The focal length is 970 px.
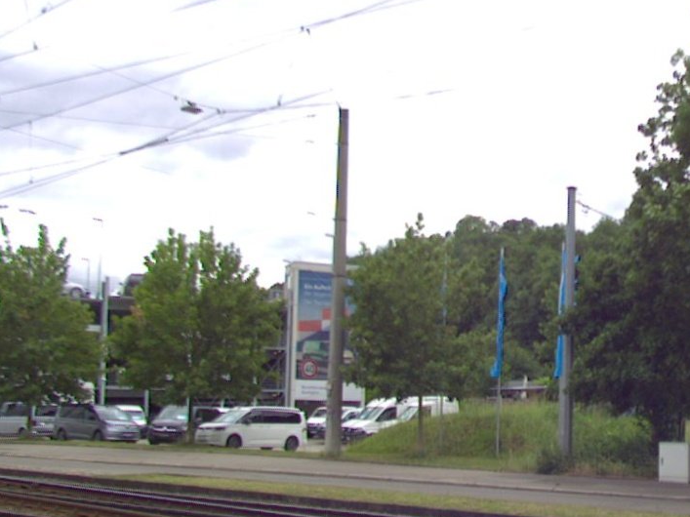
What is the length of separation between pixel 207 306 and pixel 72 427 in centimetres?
1584

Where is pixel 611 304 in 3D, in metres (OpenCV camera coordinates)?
(6.85, 1.09, 24.47)

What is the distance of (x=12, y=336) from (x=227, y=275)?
14712 mm

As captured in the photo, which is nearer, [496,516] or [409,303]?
[496,516]

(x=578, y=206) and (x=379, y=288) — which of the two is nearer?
(x=578, y=206)

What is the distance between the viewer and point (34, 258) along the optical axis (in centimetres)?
4849

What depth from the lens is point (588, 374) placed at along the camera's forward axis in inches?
963

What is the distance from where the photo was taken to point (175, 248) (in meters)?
40.7

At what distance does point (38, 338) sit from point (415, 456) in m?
25.3

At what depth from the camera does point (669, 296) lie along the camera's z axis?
21.7m

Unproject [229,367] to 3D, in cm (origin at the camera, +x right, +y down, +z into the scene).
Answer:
(-465, 445, 4196)

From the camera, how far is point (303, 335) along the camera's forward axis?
66.4 meters

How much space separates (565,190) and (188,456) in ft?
58.0

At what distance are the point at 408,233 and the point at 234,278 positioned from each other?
421 inches

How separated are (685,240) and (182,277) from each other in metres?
24.7

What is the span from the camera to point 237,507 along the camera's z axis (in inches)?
617

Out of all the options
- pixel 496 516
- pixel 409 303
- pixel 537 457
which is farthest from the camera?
pixel 409 303

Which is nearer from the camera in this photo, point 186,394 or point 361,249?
point 361,249

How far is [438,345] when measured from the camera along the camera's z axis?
30515 millimetres

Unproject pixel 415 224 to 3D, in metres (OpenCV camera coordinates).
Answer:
(2.35, -1.06, 32.22)

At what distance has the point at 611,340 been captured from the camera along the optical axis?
78.0ft

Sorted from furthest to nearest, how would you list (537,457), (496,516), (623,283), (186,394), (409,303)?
(186,394) > (409,303) > (537,457) > (623,283) > (496,516)

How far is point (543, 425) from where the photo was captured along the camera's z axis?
33.3 metres
